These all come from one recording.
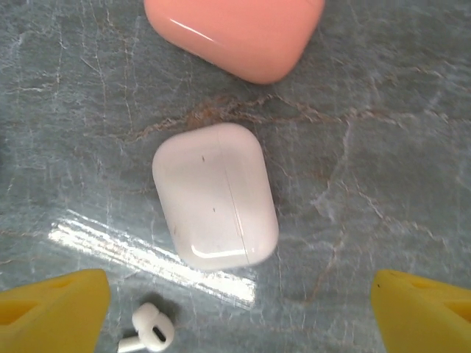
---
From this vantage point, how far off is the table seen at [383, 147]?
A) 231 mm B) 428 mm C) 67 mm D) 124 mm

D

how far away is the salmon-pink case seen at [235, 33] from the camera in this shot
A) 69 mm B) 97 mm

B

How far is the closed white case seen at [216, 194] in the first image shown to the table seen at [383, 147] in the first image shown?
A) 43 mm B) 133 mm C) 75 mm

C

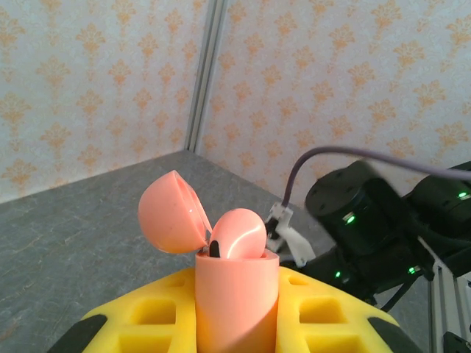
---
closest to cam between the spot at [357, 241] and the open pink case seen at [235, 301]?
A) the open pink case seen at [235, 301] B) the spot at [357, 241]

A

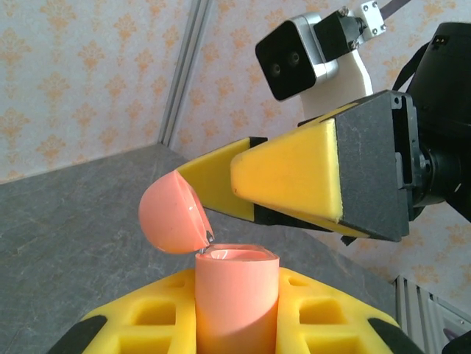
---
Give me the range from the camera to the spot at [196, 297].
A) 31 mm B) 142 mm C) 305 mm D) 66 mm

D

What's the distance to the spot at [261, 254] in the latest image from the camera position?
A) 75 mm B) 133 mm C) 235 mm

A

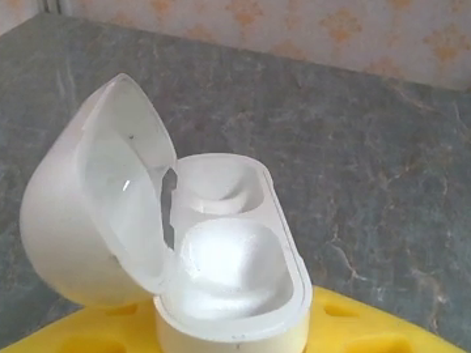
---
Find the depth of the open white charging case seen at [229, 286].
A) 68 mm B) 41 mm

A

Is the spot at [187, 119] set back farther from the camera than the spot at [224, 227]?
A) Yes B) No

A

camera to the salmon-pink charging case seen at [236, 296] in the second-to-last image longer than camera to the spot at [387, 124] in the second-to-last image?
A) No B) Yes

A

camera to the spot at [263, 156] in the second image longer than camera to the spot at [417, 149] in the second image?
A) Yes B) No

A

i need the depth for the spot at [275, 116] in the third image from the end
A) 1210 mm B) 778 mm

B

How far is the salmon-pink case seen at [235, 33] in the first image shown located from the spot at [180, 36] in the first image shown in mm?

20 mm

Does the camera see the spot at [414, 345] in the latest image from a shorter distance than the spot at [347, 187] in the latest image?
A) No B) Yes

B

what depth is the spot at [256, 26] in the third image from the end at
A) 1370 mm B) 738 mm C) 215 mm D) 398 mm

B

